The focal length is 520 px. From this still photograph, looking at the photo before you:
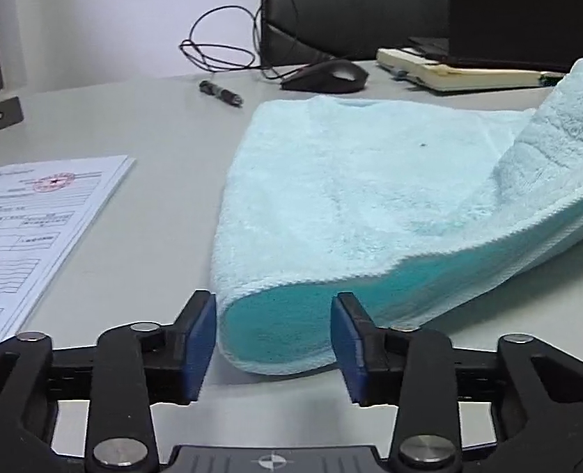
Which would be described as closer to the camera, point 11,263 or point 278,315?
point 278,315

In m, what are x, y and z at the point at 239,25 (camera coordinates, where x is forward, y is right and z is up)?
(1.759, -0.186, 0.753)

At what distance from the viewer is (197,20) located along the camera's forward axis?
1726mm

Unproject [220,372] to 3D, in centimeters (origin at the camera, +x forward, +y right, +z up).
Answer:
(19.5, -2.7, -5.3)

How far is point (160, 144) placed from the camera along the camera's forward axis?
0.459 metres

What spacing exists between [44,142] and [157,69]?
1.445 m

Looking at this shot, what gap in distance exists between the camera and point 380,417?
0.171m

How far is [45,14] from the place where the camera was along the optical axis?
168.6 centimetres

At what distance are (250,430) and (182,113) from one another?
0.445 meters

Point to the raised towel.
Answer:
(366, 193)

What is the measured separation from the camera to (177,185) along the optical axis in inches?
14.48

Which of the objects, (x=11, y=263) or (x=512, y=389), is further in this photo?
(x=11, y=263)

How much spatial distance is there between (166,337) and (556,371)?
0.076 meters

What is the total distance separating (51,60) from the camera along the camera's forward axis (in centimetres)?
176.9

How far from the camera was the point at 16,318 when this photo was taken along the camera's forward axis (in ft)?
0.738

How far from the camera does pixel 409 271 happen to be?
175mm

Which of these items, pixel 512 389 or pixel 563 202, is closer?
pixel 512 389

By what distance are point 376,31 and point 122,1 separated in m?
1.131
